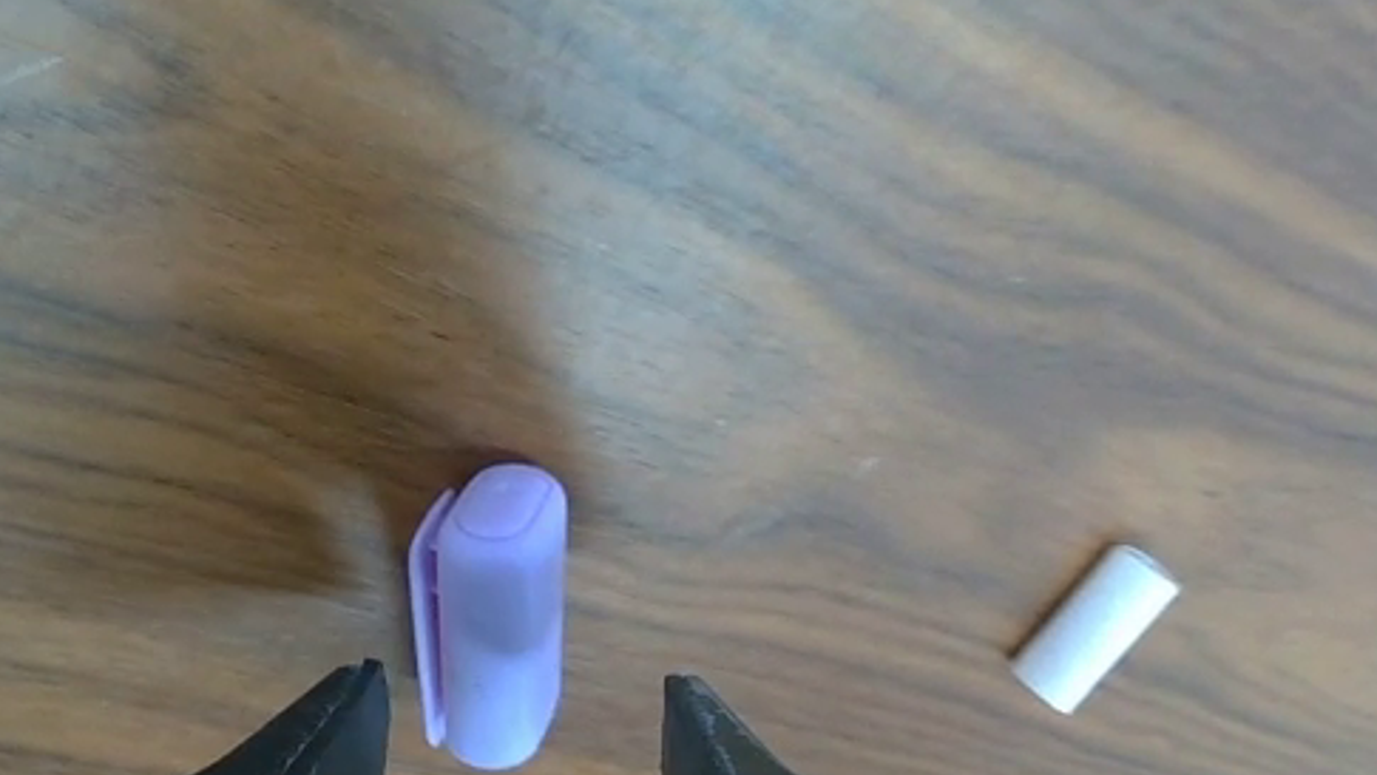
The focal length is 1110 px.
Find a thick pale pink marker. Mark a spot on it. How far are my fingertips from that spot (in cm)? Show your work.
Where the fingertips would meet: pixel (518, 697), depth ≈ 14.8 cm
Thick pale pink marker: pixel (489, 549), depth ≈ 14.3 cm
Ahead = object depth - fingertip depth = 14.3 - 14.8 = -0.5 cm
Right of the fingertips ≈ -0.3 cm
Down from the fingertips ≈ -2.0 cm
Straight-line distance = √(ahead² + right² + down²) = √((-0.5)² + (-0.3)² + (-2.0)²) = 2.1 cm
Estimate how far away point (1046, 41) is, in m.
0.141
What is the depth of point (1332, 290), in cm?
17.5
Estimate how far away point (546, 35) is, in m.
0.126
